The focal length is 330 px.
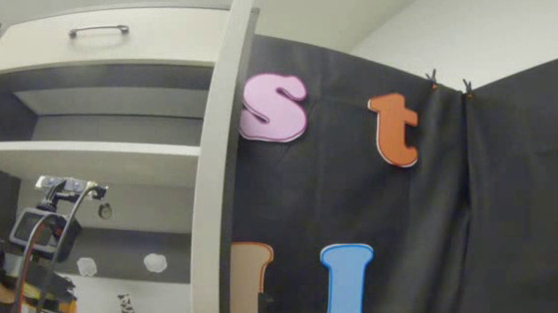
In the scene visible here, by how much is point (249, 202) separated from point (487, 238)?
67.6 centimetres

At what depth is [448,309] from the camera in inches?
28.66

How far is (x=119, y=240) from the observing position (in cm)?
58.4

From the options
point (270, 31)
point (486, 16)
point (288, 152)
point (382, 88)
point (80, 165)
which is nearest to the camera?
point (80, 165)

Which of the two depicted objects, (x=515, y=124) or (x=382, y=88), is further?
(x=382, y=88)

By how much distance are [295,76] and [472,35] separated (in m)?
0.959

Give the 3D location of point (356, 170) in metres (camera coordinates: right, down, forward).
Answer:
(0.209, 0.041, 0.842)

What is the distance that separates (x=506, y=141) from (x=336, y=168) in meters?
0.542

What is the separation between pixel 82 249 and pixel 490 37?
1659mm

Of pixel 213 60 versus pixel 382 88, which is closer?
pixel 213 60

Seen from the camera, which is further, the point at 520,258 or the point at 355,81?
the point at 355,81

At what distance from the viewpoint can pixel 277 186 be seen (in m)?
0.801

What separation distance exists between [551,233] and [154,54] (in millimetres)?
965

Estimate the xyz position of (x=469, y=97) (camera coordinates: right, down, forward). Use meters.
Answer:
(0.671, -0.280, 1.002)

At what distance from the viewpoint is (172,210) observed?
62.3cm

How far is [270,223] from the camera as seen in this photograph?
764 millimetres

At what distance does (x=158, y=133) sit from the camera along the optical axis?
66.8 cm

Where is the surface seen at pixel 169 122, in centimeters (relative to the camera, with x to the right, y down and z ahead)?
(-24.1, -9.4, 67.7)

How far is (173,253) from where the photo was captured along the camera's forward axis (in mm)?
598

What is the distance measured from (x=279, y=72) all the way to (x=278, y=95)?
11.0cm

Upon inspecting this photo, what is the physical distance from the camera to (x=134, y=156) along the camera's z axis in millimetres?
428

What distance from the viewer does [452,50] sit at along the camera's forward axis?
4.300ft

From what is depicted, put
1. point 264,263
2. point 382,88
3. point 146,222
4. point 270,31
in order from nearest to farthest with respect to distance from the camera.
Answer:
point 146,222, point 264,263, point 382,88, point 270,31
